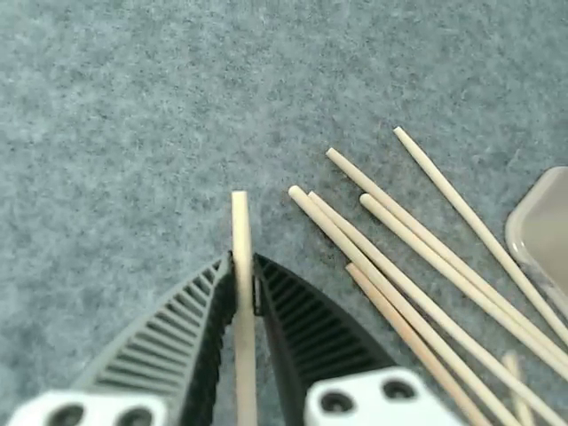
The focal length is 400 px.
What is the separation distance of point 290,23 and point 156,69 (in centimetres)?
7.1

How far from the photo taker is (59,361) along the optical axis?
14.0cm

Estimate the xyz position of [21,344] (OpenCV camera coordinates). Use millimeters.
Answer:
(-91, 45, 139)

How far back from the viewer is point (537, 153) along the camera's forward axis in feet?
0.710

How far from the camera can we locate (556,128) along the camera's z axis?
22.4cm

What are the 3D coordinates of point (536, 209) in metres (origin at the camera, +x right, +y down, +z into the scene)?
(0.129, -0.003, 0.206)

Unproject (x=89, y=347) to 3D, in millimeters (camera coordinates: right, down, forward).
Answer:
(-69, 47, 143)

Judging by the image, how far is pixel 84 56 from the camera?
172mm

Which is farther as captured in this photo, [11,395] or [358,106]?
[358,106]

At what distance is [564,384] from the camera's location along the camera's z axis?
184mm

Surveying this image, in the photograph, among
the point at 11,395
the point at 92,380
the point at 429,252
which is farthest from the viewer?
the point at 429,252

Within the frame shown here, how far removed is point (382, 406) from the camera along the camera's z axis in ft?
0.232

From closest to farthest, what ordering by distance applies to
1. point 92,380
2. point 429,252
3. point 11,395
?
point 92,380
point 11,395
point 429,252

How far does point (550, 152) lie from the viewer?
0.219 metres

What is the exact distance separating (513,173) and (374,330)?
0.114 m

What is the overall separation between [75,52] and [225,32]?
66mm

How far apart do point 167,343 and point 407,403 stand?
52 millimetres

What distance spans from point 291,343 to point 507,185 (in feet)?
0.549

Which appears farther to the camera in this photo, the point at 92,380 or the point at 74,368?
the point at 74,368

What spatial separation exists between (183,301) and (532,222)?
0.182m

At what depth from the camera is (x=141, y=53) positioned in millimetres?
178

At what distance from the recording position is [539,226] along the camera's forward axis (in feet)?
0.667

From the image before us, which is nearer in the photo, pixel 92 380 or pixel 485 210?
pixel 92 380
